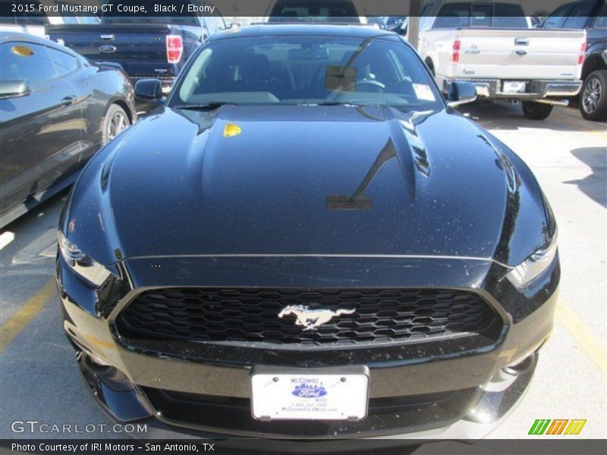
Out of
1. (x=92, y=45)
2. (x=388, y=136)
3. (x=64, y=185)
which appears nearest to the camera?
(x=388, y=136)

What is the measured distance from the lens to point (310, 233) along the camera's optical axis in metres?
1.75

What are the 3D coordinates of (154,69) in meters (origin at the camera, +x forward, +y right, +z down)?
(7.28, -2.03, -2.16)

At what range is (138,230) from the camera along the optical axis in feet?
5.93

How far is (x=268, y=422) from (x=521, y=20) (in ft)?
31.8

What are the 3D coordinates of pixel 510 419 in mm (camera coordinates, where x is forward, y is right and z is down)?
(2297, 891, 828)

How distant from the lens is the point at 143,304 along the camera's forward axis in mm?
1725

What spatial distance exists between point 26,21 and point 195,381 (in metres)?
12.6

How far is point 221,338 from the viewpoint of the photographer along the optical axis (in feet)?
5.55

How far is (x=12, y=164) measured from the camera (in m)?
3.77

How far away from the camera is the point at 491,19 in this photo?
959cm

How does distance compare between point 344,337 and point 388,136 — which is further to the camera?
point 388,136

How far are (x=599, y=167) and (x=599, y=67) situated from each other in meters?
3.51

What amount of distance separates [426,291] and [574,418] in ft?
3.86

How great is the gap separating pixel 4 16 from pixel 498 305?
13.2 m

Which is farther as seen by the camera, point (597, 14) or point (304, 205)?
point (597, 14)

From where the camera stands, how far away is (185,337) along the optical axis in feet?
5.60

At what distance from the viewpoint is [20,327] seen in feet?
9.66

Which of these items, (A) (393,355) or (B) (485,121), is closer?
(A) (393,355)

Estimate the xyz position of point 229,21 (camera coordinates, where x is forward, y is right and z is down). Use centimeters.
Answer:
(1590, -221, -614)

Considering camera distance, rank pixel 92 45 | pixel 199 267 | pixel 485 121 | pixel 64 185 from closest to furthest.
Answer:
pixel 199 267, pixel 64 185, pixel 92 45, pixel 485 121

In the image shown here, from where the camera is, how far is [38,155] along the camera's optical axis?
4.07 metres

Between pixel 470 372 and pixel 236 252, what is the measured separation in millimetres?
844
